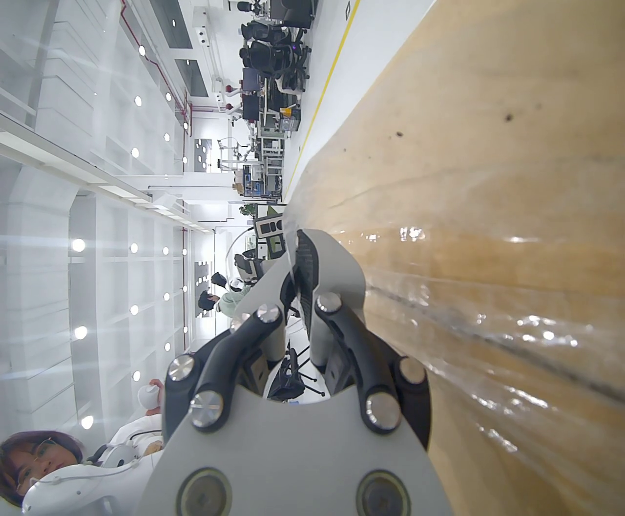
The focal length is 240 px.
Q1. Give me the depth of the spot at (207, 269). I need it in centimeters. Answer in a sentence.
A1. The spot at (207, 269) appears at a camera distance of 648 centimeters.

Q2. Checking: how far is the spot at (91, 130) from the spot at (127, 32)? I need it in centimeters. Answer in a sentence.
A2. The distance from the spot at (91, 130) to the spot at (127, 32) is 219 centimeters.

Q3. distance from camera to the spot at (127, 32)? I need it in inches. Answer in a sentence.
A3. Relative to the camera, the spot at (127, 32) sits at a depth of 153 inches.

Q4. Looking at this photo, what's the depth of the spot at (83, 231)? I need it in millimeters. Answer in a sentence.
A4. In this image, the depth of the spot at (83, 231) is roughly 3779 millimeters.

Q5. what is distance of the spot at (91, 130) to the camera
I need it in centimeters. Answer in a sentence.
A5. The spot at (91, 130) appears at a camera distance of 344 centimeters.

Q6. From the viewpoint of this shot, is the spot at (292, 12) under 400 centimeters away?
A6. yes

